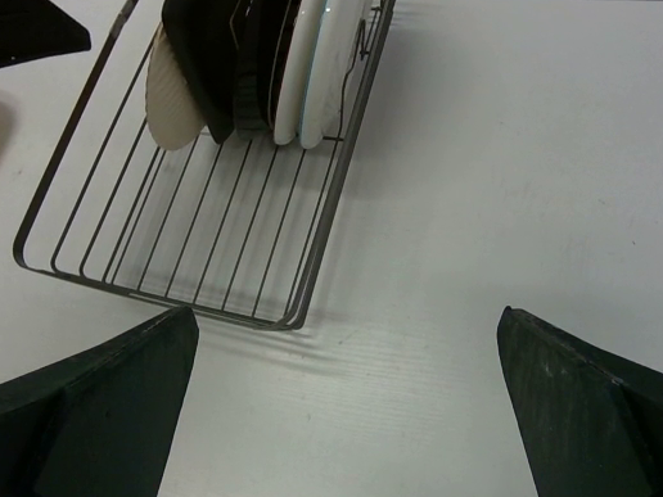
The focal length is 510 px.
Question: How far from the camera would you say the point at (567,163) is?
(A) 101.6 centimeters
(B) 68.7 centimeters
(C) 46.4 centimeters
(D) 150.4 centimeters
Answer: C

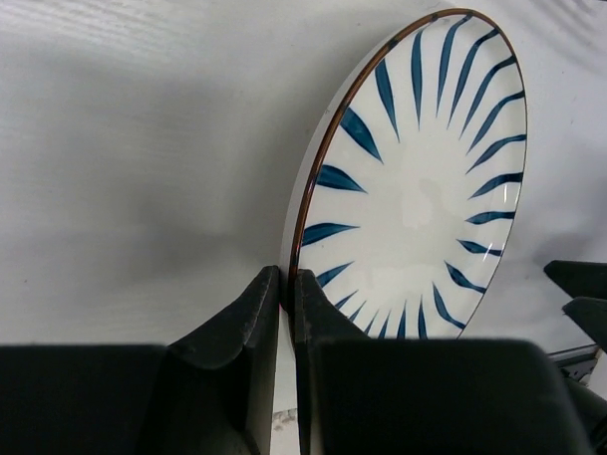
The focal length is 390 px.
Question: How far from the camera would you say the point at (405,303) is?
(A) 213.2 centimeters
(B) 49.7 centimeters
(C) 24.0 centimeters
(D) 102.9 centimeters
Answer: C

